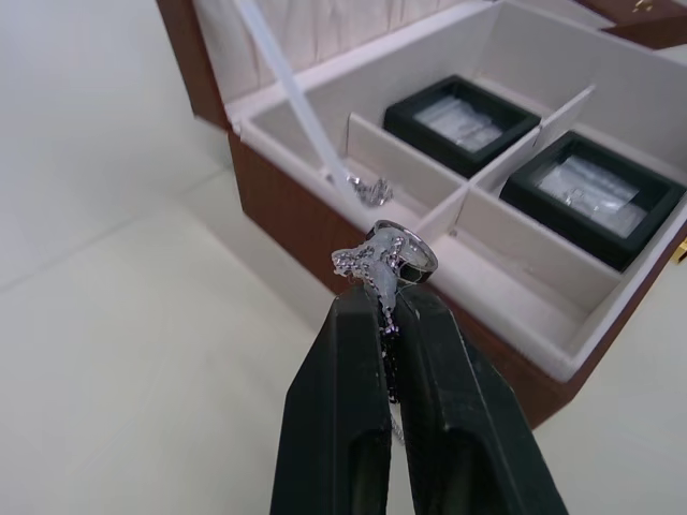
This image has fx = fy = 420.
Quick one: how much further out is the point at (271, 208) than the point at (470, 357)? (in centimeters)
Answer:
13.0
Could you estimate how far the point at (191, 236) is from the camera? (in centimeters)
Answer:
22.4
Which is farther out, the point at (293, 226) or the point at (495, 312)?
Answer:
point at (293, 226)
Any idea how far the point at (271, 208) is from the point at (293, 226)? (in centimeters)
Answer:
1.6
The point at (381, 273) is less than 20cm from camera, true?
Answer:
Yes.
Between the point at (495, 312) and the point at (381, 273), how far is it? (in centimeters)
Answer:
4.9
